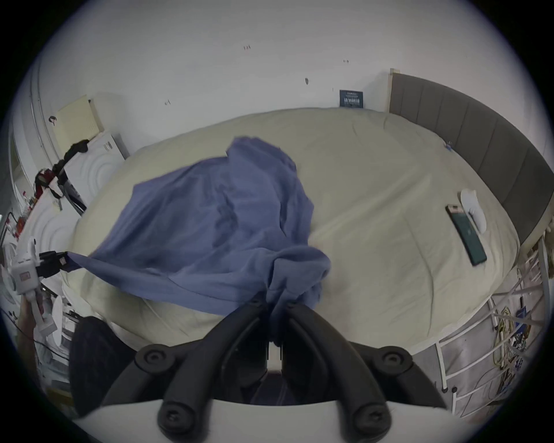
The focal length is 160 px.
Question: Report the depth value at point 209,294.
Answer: Depth: 17.4 centimetres.

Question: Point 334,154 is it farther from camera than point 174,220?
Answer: Yes.

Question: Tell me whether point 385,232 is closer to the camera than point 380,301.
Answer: No.

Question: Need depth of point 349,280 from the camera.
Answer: Around 21.4 centimetres.

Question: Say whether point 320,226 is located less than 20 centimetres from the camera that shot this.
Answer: No.

